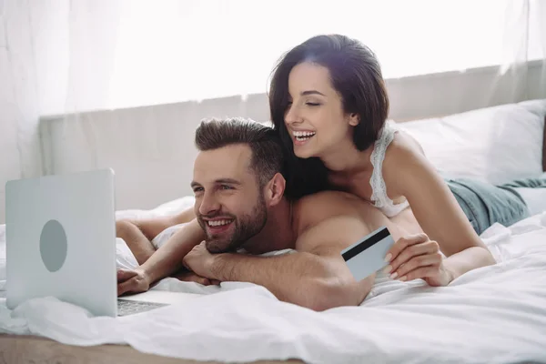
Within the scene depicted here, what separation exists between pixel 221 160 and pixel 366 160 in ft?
1.40

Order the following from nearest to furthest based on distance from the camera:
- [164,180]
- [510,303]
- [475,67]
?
[510,303] < [475,67] < [164,180]

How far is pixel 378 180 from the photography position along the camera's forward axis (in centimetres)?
145

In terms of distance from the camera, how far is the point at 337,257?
108cm

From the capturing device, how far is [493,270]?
1153 mm

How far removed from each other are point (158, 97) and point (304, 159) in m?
1.71

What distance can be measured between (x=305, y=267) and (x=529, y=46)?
1932mm

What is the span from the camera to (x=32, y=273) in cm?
103

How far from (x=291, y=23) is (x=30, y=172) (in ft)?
5.78

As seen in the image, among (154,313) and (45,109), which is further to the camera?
(45,109)

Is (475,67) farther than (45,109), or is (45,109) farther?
(45,109)

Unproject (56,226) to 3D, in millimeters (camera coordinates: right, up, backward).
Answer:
(-384, -78, -992)

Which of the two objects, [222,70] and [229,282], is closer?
[229,282]

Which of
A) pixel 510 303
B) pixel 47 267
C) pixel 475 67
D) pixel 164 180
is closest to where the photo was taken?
pixel 510 303

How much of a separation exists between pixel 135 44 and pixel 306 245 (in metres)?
2.19

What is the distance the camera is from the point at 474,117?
2.25 meters

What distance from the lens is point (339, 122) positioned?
1.45 metres

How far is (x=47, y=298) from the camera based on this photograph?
0.97 m

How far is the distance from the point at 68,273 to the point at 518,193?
156 cm

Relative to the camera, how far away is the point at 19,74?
3.20 metres

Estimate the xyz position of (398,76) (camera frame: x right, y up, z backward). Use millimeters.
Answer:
(583, 490, -2600)

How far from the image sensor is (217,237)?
1.31m

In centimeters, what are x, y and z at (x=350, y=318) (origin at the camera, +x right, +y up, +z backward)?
(12, -21, -86)
